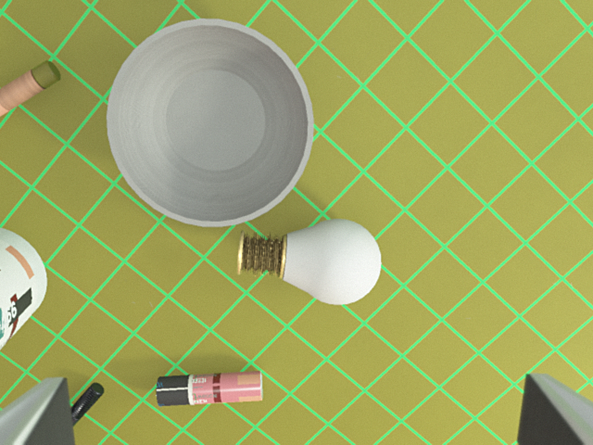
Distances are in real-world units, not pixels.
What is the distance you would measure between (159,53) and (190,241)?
0.111 meters

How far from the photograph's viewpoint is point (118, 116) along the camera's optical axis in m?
0.299

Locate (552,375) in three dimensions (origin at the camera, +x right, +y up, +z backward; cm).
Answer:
(16.5, -9.8, -38.3)

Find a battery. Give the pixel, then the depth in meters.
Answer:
[209,388], 0.358 meters

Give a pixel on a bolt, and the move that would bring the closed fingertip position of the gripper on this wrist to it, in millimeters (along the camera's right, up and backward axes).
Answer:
[86,401], offset (-133, -78, -254)

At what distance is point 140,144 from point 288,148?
0.081 meters

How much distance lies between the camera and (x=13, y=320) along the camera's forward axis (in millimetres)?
307

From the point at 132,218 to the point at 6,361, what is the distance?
129mm

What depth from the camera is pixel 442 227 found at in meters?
0.351

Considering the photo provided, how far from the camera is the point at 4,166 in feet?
1.086

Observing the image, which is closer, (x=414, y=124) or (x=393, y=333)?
(x=414, y=124)

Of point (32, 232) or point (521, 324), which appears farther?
point (521, 324)

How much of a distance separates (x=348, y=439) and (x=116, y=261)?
0.634 ft

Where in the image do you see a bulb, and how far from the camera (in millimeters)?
(318,260), 309 millimeters

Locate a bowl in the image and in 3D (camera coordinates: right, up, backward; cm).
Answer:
[209, 122], at (-4.8, 5.6, -32.4)

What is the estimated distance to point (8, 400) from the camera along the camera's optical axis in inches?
14.78

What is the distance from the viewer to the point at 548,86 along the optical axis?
1.082 feet

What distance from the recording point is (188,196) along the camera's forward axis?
12.71 inches

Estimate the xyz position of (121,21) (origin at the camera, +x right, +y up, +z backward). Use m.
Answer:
(-0.094, 0.108, -0.311)

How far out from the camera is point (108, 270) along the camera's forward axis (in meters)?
0.352
